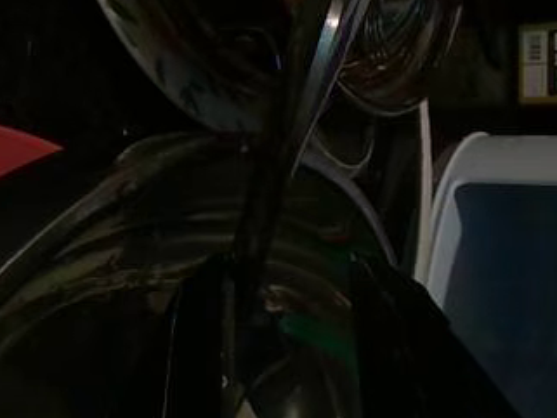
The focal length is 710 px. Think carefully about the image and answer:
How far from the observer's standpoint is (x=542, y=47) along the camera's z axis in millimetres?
569

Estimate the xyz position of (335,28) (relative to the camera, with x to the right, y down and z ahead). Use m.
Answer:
(0.007, -0.023, 0.088)

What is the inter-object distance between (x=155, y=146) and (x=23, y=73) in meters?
0.064

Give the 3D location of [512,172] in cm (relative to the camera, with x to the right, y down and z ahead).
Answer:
(12.8, -2.1, 39.3)

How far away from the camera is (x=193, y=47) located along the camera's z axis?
18.7 centimetres

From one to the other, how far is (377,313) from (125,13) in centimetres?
11.2

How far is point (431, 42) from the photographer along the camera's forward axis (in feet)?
0.821

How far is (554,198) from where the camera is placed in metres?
0.377

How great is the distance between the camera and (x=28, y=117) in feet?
0.530

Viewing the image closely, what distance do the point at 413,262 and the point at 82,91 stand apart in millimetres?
232

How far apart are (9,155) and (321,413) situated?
8.9 centimetres

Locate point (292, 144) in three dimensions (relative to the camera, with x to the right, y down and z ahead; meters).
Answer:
(0.002, -0.009, 0.095)

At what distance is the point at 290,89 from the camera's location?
0.299 ft

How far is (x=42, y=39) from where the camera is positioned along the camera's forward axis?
16.3 cm

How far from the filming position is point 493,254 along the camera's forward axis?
0.399 m

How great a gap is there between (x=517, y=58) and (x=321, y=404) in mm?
486

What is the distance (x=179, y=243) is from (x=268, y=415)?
0.168 feet

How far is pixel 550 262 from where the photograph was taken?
1.242ft
